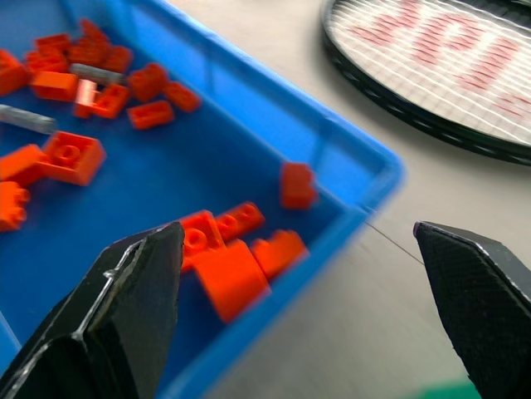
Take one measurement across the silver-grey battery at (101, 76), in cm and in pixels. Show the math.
Physical size ≈ 4.7 cm
Edge pixels: (70, 69), (122, 82)
Size in the image = √((122 - 70)² + (82 - 69)²) = 54 px
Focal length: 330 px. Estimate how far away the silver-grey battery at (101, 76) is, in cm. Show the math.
Depth = focal length · physical size / size in the image = 330 · 4.7 / 54 = 28.7 cm
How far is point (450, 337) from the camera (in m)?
0.082
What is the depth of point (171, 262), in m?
0.086
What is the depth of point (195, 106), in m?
0.279
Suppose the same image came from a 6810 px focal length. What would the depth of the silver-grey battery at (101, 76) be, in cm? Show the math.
Depth = focal length · physical size / size in the image = 6810 · 4.7 / 54 = 592.7 cm
